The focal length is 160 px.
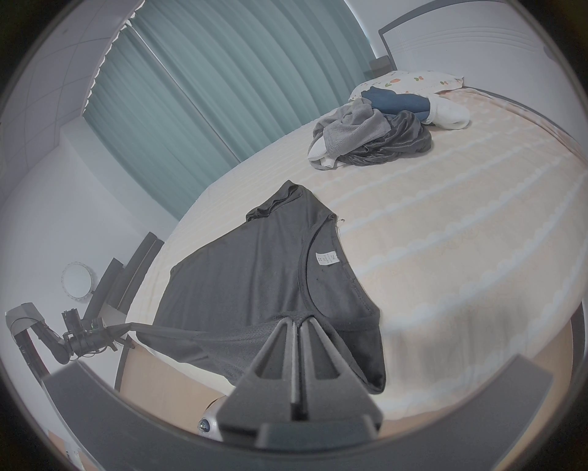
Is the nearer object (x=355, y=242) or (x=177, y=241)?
(x=355, y=242)

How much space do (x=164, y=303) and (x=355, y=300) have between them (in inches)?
22.37

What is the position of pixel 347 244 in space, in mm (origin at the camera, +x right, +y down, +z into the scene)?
(79, 13, 226)

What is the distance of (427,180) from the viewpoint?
212 mm

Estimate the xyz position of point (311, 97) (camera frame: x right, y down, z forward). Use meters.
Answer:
(0.168, -1.261, 1.158)

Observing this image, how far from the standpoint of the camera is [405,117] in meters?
0.245

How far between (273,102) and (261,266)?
158.6 cm

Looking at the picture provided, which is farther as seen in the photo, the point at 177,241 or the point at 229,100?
the point at 229,100

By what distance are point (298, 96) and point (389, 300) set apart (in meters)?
1.673

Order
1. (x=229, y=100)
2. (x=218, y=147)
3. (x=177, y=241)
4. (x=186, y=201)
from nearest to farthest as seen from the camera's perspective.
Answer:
(x=177, y=241), (x=229, y=100), (x=218, y=147), (x=186, y=201)

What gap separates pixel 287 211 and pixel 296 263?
0.150m

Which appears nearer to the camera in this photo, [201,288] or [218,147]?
[201,288]

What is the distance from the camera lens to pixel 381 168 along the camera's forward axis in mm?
296

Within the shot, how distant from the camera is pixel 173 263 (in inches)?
23.70

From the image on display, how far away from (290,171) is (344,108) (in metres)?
0.265

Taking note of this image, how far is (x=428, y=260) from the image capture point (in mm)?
149

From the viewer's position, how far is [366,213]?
0.799ft

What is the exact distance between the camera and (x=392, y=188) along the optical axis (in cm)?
24.5

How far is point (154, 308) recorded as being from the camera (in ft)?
1.455

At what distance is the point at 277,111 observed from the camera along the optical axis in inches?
49.73

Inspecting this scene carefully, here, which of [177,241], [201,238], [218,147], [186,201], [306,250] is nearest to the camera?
[306,250]

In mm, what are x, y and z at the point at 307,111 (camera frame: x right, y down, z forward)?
(127, -1164, 1253)

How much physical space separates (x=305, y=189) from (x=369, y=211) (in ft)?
0.522
